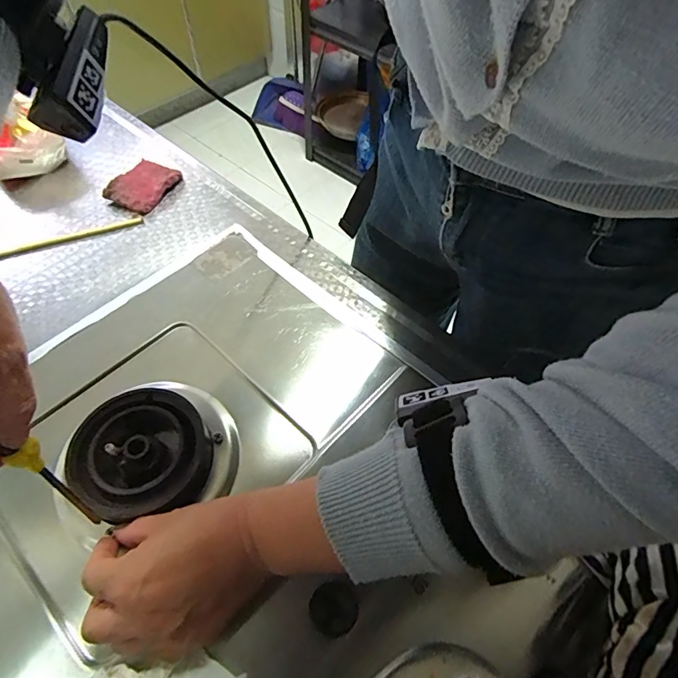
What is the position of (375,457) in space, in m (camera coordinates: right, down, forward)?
(0.019, 0.064, 0.240)

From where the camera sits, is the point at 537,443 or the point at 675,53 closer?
the point at 675,53

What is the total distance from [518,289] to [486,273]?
0.107 feet

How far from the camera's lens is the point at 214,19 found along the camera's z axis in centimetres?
190.9

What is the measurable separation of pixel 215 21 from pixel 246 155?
1.785ft

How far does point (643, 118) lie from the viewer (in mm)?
158

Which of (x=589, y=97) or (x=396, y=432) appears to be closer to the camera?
(x=589, y=97)

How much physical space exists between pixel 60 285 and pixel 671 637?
575 millimetres

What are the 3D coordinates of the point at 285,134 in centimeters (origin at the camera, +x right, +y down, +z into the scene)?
(-25.0, -96.3, 210.3)

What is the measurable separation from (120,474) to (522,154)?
0.359 metres

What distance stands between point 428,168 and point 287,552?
30.2 cm

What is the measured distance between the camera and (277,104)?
211.7 cm

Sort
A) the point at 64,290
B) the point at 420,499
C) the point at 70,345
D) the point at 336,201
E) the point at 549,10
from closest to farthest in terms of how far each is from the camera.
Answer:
the point at 549,10
the point at 420,499
the point at 70,345
the point at 64,290
the point at 336,201

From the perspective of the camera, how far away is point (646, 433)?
0.160 m

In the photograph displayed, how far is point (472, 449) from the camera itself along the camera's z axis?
7.96 inches

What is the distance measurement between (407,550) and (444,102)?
25.3cm

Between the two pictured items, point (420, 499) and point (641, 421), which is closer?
point (641, 421)

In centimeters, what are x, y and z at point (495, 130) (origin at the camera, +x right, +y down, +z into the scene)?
(9.2, -12.3, 26.4)

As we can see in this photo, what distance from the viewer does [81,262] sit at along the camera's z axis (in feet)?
1.619

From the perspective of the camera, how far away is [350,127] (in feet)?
5.908

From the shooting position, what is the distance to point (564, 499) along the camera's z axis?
175mm

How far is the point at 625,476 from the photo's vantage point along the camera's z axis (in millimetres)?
160

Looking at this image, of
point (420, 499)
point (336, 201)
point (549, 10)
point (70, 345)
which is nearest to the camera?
point (549, 10)
